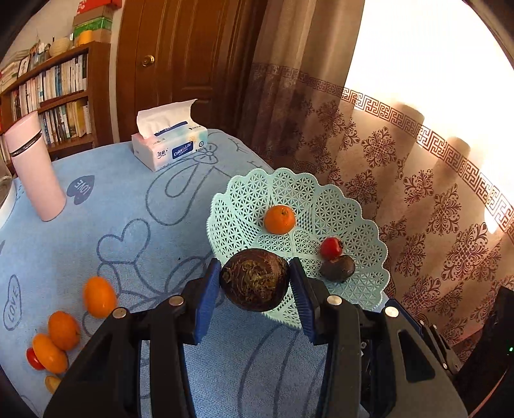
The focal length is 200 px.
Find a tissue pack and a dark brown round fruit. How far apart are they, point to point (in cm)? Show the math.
Tissue pack: pixel (168, 135), depth ≈ 30.3 cm
Dark brown round fruit: pixel (254, 279), depth ≈ 10.4 cm
Offset in the image plane ≈ 22.6 cm
Depth offset = 30.3 - 10.4 = 19.9 cm
Distance = sqrt(offset in the image plane^2 + depth offset^2) = sqrt(22.6^2 + 19.9^2) = 30.1 cm
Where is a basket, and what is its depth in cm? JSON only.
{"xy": [323, 212], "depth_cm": 27.9}
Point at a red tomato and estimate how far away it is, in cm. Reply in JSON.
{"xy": [331, 249], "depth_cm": 23.2}
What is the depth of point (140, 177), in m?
0.287
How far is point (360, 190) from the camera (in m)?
0.629
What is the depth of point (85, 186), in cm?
24.6
